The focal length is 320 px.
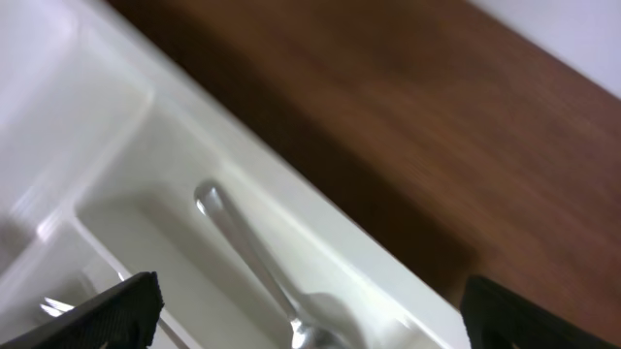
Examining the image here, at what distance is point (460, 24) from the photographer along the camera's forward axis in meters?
0.236

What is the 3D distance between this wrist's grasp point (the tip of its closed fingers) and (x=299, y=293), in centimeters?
13.5

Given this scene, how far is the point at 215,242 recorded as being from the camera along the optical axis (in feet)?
0.755

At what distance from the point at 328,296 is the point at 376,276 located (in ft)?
0.194

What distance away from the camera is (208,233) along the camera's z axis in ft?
0.760

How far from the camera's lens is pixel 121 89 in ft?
0.865

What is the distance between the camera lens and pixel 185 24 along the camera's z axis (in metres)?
0.266

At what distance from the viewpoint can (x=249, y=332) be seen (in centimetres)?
21.8

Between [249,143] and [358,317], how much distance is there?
0.138 m

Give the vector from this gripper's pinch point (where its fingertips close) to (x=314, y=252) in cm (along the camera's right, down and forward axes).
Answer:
(0.5, 2.2, 13.0)

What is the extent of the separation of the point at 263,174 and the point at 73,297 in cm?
19.0

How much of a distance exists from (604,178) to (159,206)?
12.40 inches

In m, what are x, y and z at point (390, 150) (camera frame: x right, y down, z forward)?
(0.061, -0.017, 0.231)

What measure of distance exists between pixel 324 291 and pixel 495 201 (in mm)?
135

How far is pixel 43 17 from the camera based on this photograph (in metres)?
0.277

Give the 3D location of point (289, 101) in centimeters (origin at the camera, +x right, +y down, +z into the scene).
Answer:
(-1.4, -5.6, 24.5)

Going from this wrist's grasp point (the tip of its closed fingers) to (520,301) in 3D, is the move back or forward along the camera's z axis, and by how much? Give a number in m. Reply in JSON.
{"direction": "back", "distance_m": 0.022}

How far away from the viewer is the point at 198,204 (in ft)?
0.779

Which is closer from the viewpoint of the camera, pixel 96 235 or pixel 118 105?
pixel 96 235

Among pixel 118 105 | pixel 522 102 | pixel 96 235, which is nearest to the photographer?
pixel 96 235

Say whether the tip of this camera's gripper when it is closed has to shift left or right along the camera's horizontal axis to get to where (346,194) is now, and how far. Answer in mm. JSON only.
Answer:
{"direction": "right", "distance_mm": 29}

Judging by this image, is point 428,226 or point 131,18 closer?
point 428,226

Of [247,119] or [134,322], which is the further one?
[247,119]

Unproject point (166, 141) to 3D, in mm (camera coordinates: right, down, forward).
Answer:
(-101, -23, 225)

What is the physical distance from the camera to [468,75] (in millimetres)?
231

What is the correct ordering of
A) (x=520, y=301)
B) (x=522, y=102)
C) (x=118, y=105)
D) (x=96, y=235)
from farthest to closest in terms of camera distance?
(x=118, y=105), (x=522, y=102), (x=96, y=235), (x=520, y=301)

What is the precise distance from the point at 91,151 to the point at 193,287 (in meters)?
0.147
